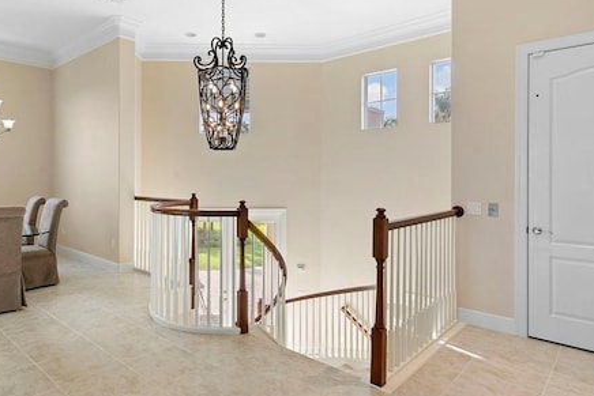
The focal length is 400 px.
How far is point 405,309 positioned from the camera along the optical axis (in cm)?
310

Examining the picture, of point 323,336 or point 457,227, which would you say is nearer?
point 457,227

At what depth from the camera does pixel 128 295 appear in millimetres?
4314

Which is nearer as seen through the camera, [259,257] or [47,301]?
[47,301]

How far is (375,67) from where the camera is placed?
605 centimetres

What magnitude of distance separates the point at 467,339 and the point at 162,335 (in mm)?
2512

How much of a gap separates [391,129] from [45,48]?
566cm

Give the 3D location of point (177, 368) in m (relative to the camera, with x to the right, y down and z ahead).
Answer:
(-0.86, 1.20, 2.81)

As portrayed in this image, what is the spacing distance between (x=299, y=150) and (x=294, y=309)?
102 inches

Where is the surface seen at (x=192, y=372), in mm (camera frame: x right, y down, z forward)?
(-736, 1204, 2760)

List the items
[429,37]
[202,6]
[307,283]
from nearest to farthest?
[202,6] < [429,37] < [307,283]

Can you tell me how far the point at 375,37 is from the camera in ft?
19.4

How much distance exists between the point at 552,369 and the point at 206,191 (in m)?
4.90

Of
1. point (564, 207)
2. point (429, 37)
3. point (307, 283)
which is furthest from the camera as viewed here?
point (307, 283)

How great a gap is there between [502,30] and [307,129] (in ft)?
11.3

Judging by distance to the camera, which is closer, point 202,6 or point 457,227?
point 457,227

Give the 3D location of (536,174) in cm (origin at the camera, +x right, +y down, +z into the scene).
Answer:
(191, -20, 352)

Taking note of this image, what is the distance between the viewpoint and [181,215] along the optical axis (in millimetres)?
3387

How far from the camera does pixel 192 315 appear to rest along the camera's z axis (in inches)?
144

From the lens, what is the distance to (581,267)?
339cm

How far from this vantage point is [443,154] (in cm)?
552

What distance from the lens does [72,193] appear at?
19.5 ft

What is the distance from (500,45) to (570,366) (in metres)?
2.54
